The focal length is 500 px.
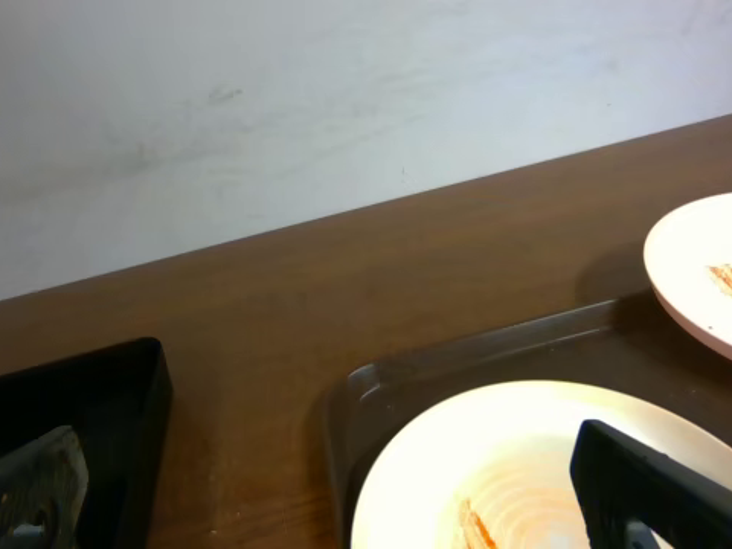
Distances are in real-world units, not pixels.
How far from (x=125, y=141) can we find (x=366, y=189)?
0.295 meters

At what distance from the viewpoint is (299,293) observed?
1.589 feet

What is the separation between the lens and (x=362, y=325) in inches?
16.26

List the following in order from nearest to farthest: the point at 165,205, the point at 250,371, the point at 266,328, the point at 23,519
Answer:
the point at 23,519 < the point at 250,371 < the point at 266,328 < the point at 165,205

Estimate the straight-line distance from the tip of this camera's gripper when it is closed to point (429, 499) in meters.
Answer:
0.192

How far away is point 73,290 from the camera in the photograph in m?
0.606

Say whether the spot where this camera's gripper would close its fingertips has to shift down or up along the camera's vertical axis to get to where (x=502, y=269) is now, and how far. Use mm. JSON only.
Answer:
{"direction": "up", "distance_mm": 39}

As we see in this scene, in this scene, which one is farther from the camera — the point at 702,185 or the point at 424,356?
the point at 702,185

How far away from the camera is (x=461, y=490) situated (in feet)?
0.878

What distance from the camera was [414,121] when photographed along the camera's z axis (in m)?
0.600

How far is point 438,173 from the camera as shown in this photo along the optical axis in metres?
0.637

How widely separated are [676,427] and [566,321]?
0.361 feet

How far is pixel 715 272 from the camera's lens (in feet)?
1.186

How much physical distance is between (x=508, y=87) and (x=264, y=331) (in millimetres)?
409

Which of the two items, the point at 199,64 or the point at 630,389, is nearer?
the point at 630,389

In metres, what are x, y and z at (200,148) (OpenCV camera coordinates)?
(-0.197, -0.150, 0.577)

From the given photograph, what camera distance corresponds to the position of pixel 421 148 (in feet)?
2.030

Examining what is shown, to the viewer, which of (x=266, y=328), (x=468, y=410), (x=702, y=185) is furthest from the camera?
(x=702, y=185)

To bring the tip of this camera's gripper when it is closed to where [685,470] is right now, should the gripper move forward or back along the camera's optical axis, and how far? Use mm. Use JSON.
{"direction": "back", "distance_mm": 18}

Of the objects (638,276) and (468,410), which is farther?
(638,276)

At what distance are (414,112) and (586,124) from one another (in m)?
0.221

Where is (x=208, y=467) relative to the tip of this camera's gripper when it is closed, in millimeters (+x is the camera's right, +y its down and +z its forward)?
(-94, 90, 217)

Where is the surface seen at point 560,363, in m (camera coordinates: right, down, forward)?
(0.128, 0.059, 0.337)

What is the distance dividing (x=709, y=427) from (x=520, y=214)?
0.987 ft

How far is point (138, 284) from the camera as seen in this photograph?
1.914ft

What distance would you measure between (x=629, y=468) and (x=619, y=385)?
0.854 ft

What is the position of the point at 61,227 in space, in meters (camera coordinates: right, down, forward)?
(-0.383, -0.059, 0.597)
